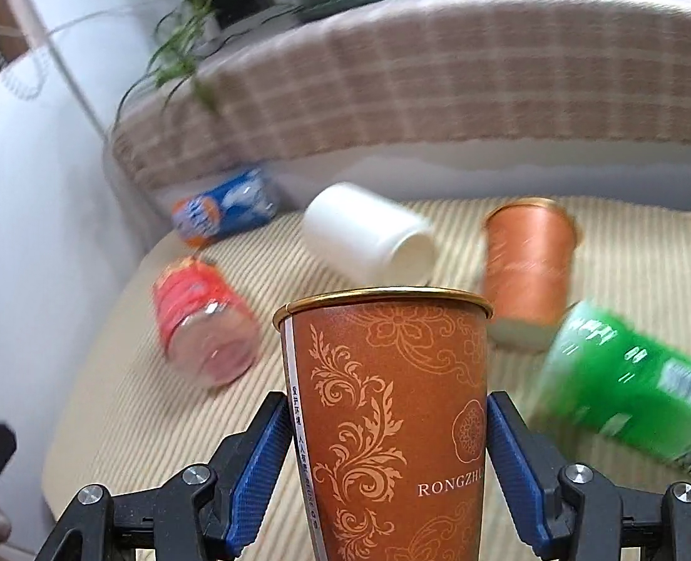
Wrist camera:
Where in the image do you see an orange cup, and how far from the camera (in inches)?
=> x=390, y=446, 3.2 inches
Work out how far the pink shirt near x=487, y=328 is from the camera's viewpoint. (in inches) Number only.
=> not visible
depth check: pixel x=679, y=451 vs pixel x=332, y=520, which is farther
=> pixel x=679, y=451
